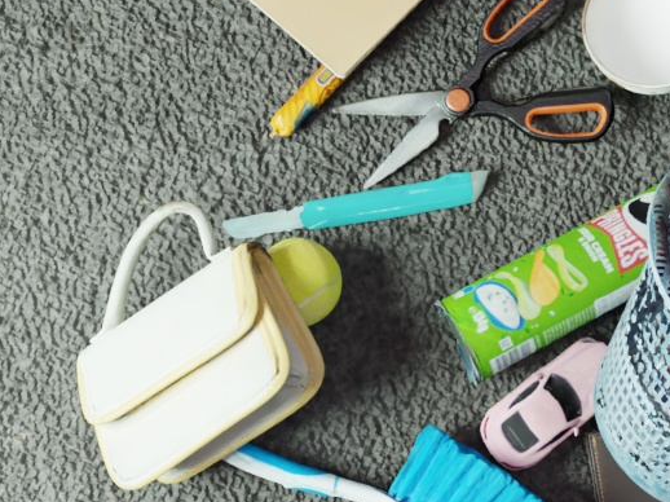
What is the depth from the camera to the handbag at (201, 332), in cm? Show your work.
Edge pixels: (139, 225), (255, 438)
Real span across the line of sight ≈ 17.2 cm
Apparent span = √((255 − 139)² + (438 − 225)²) = 243 px
Focal length ≈ 1190 px
Depth = focal length × real span / apparent span = 1190 × 17.2 / 243 = 84.2 cm
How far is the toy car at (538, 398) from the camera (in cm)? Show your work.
Edge pixels: (481, 438), (607, 345)
Real span across the line of sight ≈ 11.9 cm
Apparent span = √((607 − 481)² + (438 − 345)²) = 157 px
Depth = focal length × real span / apparent span = 1190 × 11.9 / 157 = 90.2 cm
